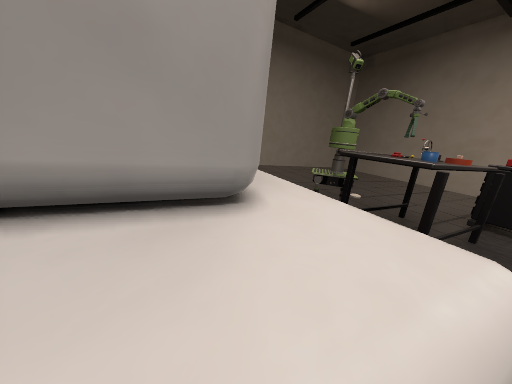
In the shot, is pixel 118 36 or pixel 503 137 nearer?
pixel 118 36

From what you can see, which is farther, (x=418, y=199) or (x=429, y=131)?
(x=429, y=131)

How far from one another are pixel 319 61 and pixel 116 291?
833.9 cm

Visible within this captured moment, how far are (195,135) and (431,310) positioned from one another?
10.14 inches

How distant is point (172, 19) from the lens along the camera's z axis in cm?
19.7

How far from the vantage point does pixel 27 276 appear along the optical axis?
0.129m

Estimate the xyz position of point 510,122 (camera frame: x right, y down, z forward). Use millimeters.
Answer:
(5769, -1575, 4628)

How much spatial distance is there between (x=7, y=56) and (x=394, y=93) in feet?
9.201

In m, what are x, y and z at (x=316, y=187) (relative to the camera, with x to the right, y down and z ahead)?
(0.816, -0.061, 2.754)

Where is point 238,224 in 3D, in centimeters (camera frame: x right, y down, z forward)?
(-2.0, 3.8, 23.7)

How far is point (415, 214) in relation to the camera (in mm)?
3097

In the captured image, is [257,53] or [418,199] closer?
[257,53]

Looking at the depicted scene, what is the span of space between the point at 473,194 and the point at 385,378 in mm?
7474

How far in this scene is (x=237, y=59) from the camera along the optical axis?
0.234 meters

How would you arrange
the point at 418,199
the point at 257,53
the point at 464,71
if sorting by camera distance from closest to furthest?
the point at 257,53 < the point at 418,199 < the point at 464,71

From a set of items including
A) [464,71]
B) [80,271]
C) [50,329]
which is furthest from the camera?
[464,71]

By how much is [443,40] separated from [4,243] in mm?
8717

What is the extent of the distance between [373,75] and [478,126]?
3.666 m

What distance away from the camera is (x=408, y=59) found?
636.3 cm

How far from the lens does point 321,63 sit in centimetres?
689.2

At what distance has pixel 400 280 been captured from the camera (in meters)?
0.165

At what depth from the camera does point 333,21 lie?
5598 millimetres

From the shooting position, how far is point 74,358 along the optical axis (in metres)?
0.088
